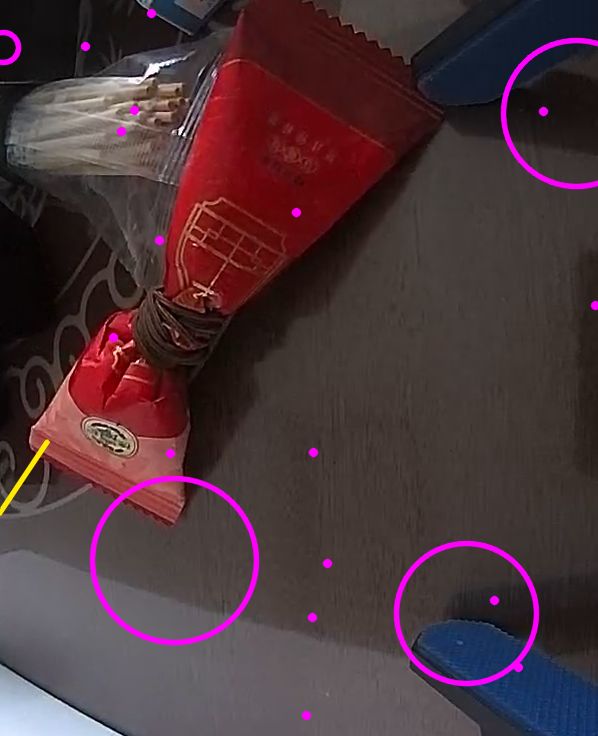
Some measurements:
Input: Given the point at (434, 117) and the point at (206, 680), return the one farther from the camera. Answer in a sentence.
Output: The point at (206, 680) is farther.
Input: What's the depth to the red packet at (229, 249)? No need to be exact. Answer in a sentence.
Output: The red packet at (229, 249) sits about 12 centimetres away.
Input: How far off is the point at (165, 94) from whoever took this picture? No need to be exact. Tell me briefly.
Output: Estimated at 13 centimetres.
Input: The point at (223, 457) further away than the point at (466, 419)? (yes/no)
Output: yes
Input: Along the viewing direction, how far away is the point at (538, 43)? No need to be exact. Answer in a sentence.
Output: The point at (538, 43) sits about 8 centimetres away.
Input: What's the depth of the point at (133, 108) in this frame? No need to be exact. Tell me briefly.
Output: Around 13 centimetres.
